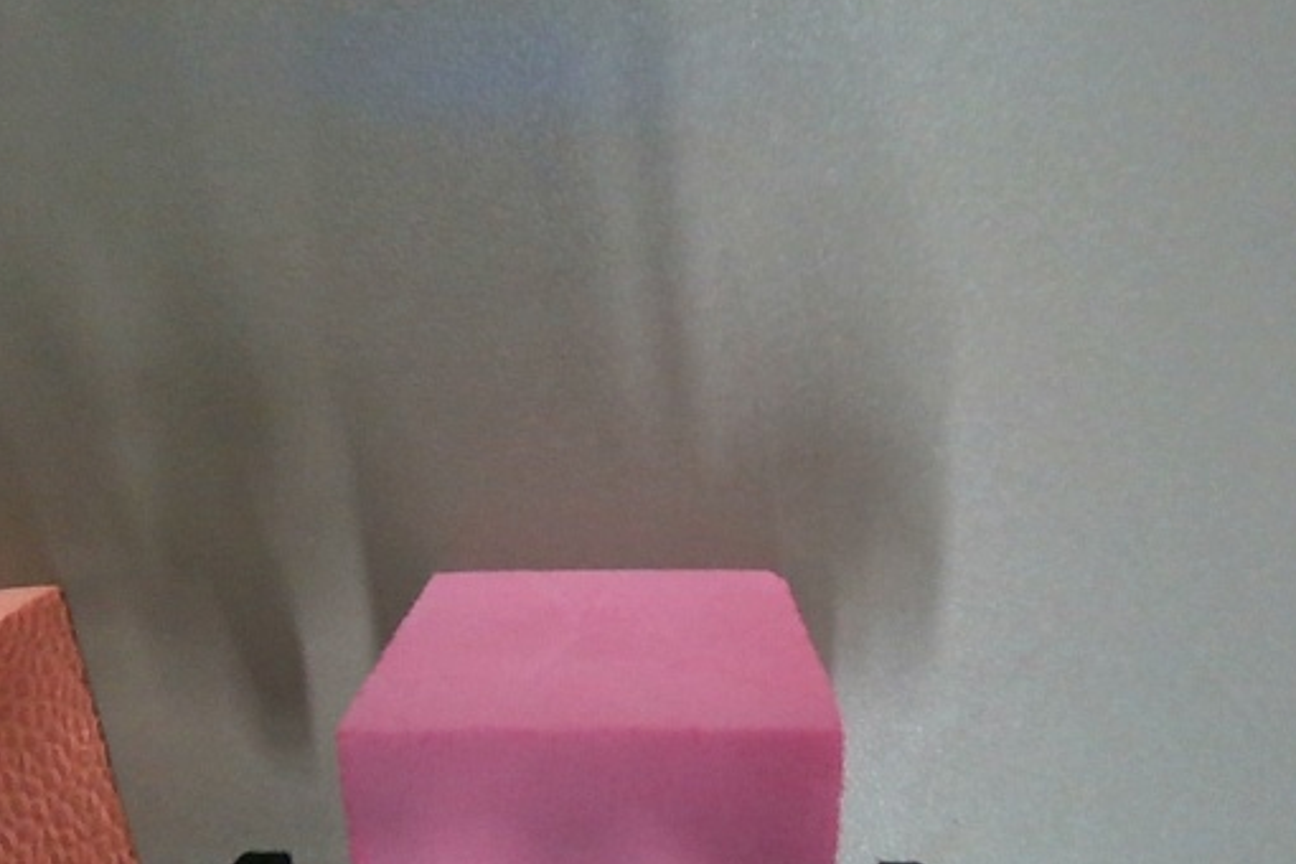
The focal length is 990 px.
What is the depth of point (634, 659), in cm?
12.7
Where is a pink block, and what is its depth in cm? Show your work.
Location: (593, 758)
Edges: (354, 855), (834, 855)
Span in pixels = 834 − 354 = 480 px
True span ≈ 5.5 cm
Depth = focal length × true span / span in pixels = 990 × 5.5 / 480 = 11.3 cm
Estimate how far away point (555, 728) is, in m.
0.11
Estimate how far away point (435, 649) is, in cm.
13.1
